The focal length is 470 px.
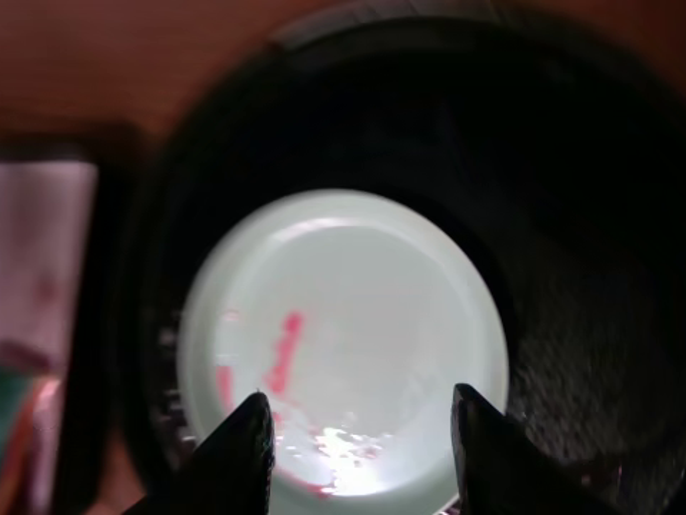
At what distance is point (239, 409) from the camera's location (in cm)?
8.4

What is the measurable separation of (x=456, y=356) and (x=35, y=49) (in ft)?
1.334

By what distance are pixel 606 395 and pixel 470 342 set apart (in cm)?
6.8

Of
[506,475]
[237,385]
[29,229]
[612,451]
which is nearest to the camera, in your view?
[506,475]

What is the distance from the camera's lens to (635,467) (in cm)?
21.6

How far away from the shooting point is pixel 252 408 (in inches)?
3.31

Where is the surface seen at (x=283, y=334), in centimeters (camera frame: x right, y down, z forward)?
(-3.5, 4.6, 27.7)

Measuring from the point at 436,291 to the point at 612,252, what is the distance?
0.089 m

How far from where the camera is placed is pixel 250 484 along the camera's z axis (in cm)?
7.8

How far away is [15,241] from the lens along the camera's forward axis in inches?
14.01

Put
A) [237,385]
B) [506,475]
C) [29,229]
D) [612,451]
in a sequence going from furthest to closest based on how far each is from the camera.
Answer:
[29,229]
[237,385]
[612,451]
[506,475]

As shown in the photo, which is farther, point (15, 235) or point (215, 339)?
point (15, 235)

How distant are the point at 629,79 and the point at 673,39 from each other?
42mm

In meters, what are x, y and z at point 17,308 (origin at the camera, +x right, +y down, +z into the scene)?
(-0.243, 0.038, 0.347)

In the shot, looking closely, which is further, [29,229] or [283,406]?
[29,229]

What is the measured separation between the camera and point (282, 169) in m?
0.290

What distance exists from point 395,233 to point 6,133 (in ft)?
1.109

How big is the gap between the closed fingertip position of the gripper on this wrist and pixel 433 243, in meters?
0.168

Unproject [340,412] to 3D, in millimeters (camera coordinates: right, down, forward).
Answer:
(-1, 87, 261)

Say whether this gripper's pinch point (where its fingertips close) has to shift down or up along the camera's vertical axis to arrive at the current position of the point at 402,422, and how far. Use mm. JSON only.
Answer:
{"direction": "down", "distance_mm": 55}

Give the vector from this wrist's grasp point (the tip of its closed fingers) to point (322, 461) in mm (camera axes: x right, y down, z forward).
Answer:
(-12, 80, 166)

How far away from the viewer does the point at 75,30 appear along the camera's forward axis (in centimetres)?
36.6

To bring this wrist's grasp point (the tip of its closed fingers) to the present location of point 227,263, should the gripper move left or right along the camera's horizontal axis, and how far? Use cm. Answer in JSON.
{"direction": "left", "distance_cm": 7.0}

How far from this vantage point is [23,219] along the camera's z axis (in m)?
0.355

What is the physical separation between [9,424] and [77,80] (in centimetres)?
25.6

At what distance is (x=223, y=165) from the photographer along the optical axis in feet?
0.992

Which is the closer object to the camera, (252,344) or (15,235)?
(252,344)
